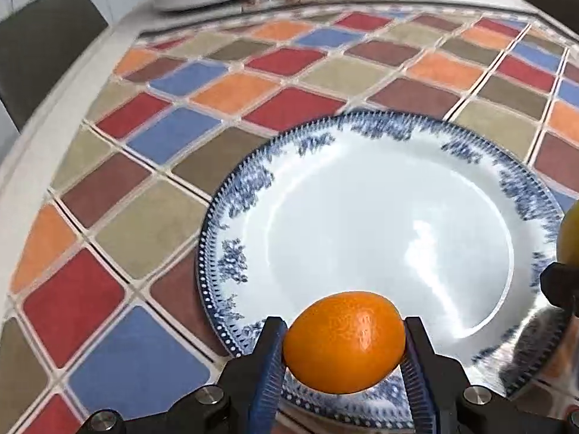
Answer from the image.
Question: Judging by the image, how wide do you think the small orange at [345, 344] is in centimeters? Leave out the unit.
Answer: 3.7

Question: How far would I have to move to get from the plate at [411, 209] to the small orange at [345, 344] in a straight line in centimeters? Leave out the unit.
Answer: 13.7

Question: Farther one, the plate at [411, 209] or the small orange at [345, 344]?
Answer: plate

